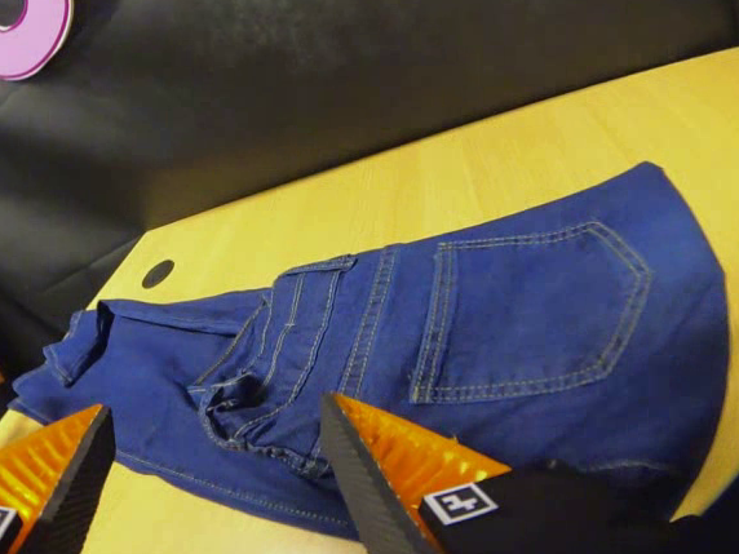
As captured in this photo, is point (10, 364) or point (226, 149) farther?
point (10, 364)

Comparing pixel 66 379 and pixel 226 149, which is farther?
pixel 226 149

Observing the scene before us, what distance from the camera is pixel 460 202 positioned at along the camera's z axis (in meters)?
0.381

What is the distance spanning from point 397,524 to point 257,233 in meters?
0.447

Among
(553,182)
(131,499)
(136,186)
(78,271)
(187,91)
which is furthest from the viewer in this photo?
(78,271)

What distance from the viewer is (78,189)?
0.518 metres

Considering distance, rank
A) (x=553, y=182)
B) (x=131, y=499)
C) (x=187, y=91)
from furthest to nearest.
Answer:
(x=187, y=91)
(x=553, y=182)
(x=131, y=499)

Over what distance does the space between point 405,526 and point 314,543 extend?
153mm

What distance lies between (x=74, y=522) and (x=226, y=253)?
0.431 metres

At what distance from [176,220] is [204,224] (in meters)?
0.067

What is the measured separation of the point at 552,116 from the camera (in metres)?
0.409

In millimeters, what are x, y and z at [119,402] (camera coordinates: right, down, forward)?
(-222, 144, 329)

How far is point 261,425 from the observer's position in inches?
9.85

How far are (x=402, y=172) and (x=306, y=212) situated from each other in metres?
0.122

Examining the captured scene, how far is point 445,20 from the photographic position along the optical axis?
0.351 m

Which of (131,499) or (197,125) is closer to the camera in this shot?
(131,499)

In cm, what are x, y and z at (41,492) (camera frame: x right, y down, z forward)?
(-7.2, 6.6, 6.7)

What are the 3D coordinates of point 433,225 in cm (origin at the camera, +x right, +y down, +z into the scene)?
(5.9, -5.0, 37.4)

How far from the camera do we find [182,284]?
1.527 ft

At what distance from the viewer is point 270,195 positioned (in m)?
0.533

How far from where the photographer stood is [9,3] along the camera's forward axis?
0.866 ft

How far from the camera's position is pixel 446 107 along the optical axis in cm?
43.2

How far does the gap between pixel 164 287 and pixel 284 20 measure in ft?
1.270
